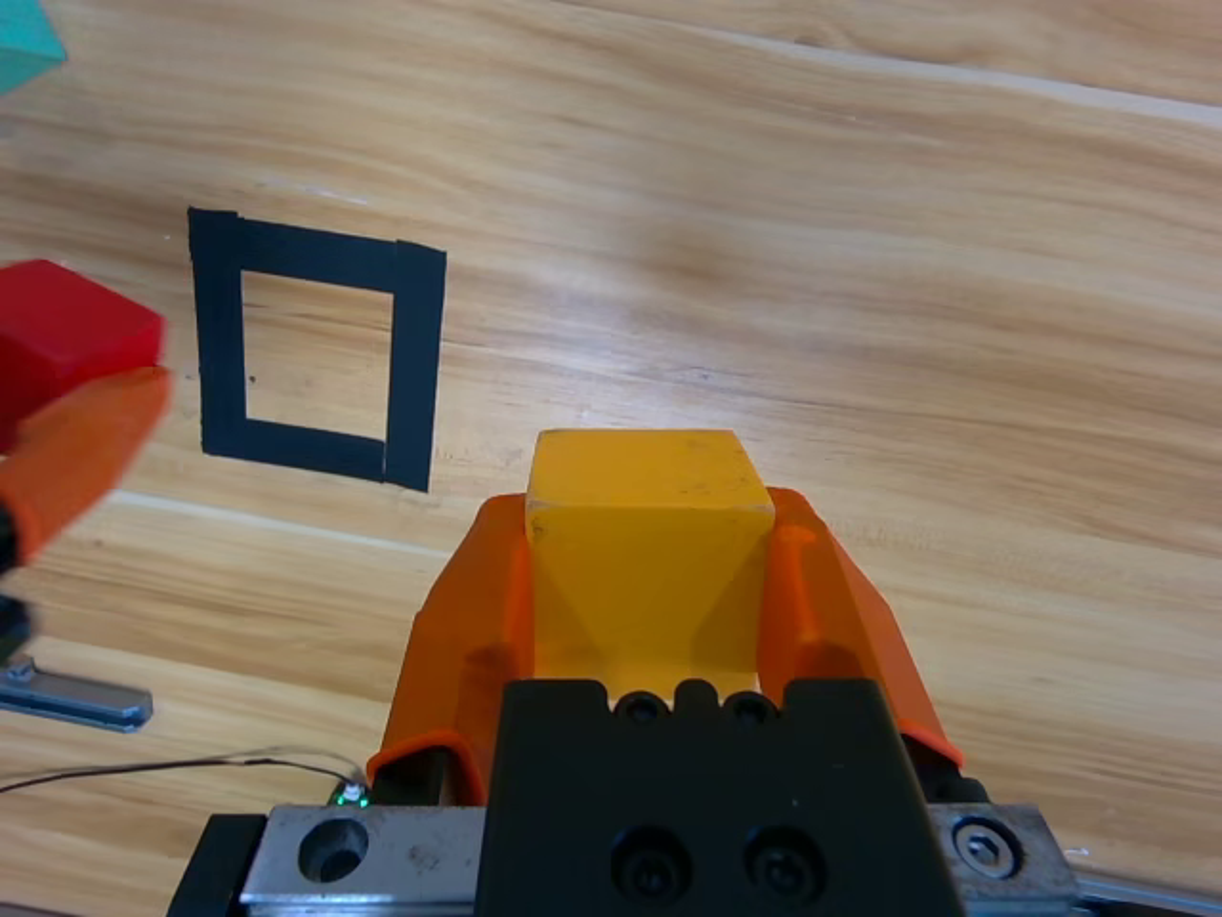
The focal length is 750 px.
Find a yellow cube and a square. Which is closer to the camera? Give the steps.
Yellow cube: pixel (650, 554), depth ≈ 12.7 cm
Square: pixel (319, 348), depth ≈ 30.3 cm
Compare the depths: 12.7 < 30.3
Answer: yellow cube
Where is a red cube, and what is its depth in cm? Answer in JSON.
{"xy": [67, 331], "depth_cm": 19.5}
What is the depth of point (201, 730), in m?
0.390
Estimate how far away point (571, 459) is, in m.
0.138
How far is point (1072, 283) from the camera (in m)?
0.268
